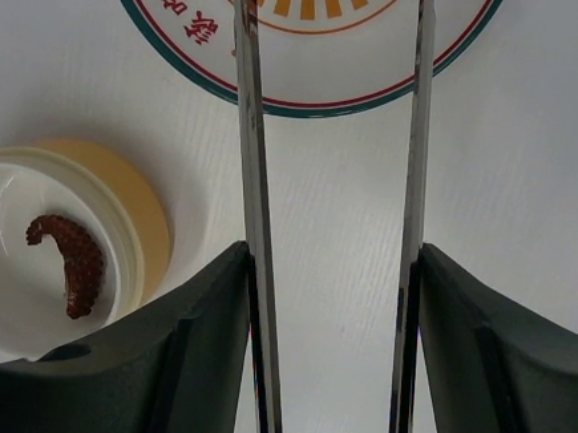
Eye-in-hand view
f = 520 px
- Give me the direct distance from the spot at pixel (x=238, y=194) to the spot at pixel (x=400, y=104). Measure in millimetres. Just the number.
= 102
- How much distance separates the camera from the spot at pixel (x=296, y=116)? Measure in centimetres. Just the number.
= 25.0
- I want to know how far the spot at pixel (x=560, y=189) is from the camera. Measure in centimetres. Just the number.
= 25.6
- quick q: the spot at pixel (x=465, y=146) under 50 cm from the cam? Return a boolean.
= True
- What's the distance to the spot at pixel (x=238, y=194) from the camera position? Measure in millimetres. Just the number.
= 295
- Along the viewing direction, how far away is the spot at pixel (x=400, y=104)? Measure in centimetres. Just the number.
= 26.0
